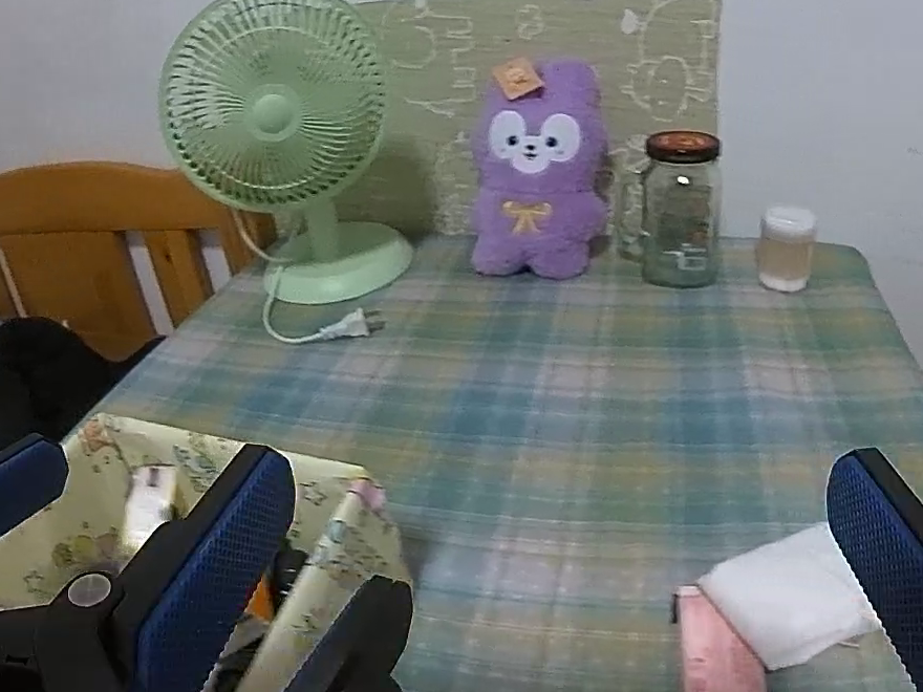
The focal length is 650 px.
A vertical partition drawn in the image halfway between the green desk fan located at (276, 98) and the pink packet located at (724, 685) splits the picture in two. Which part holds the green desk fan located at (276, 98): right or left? Left.
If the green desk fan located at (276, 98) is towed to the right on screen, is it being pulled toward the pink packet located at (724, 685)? Yes.
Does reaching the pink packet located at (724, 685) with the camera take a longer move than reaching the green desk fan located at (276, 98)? No.
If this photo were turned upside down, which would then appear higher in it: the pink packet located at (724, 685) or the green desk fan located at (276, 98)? The pink packet.
